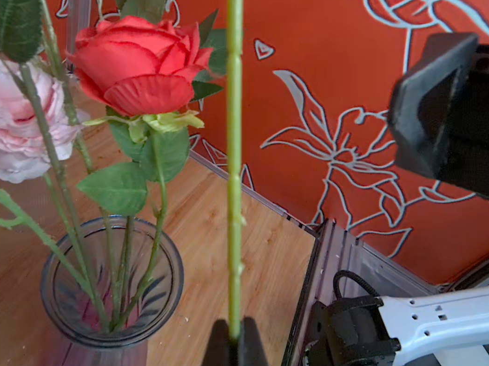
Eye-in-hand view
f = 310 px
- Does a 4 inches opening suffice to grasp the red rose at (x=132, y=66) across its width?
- Yes.
